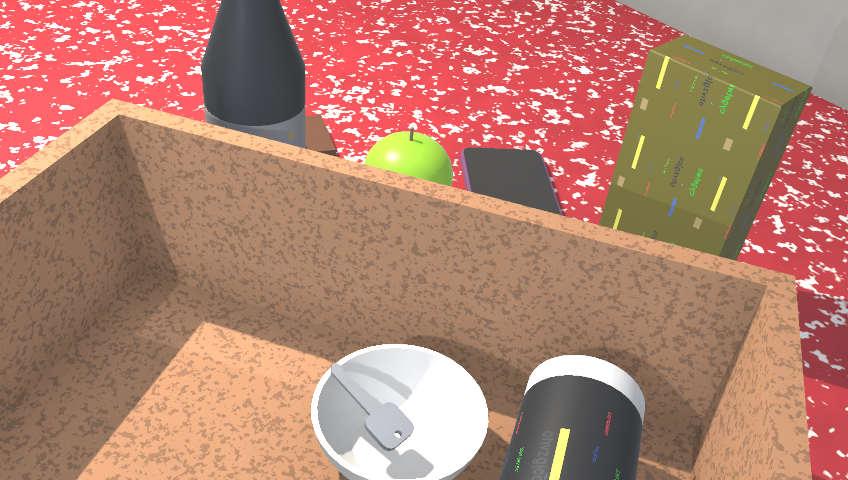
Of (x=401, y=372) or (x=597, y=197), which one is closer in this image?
(x=401, y=372)

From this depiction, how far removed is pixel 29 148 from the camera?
2.040 ft

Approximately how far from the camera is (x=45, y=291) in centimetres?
42.3

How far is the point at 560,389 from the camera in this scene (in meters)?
0.39

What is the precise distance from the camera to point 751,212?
1.572ft

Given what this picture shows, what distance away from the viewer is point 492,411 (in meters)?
0.45

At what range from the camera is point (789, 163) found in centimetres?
71.3

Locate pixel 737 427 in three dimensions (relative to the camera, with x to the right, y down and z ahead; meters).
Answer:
(0.143, 0.086, 0.362)

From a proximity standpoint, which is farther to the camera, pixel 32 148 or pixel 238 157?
pixel 32 148

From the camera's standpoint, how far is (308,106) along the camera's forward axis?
71.3 centimetres

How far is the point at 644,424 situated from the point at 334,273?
0.652 ft

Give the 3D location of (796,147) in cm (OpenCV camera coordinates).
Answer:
(34.6, -8.6, 73.7)

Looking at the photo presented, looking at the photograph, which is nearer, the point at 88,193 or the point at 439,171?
the point at 88,193

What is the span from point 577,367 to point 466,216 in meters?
0.10

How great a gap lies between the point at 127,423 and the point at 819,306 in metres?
0.46

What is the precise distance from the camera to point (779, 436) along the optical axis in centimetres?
30.6

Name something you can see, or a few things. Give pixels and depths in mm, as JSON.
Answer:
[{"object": "bowl", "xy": [421, 396], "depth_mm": 441}]

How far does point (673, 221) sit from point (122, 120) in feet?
1.09
